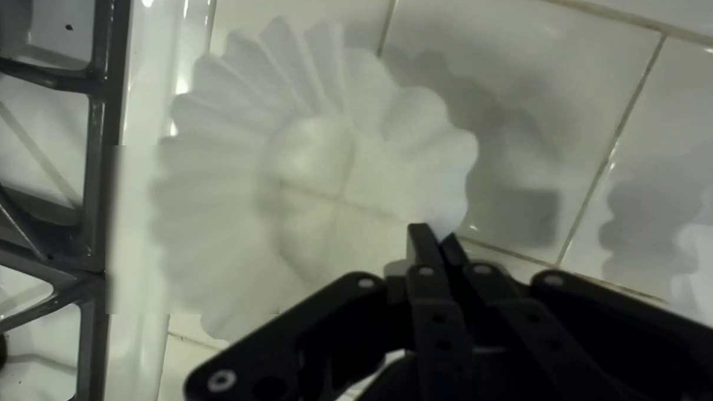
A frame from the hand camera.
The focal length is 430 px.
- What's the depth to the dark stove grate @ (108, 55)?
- About 215 millimeters
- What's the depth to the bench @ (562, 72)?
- About 190 millimeters
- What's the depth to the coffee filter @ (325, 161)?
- About 215 millimeters
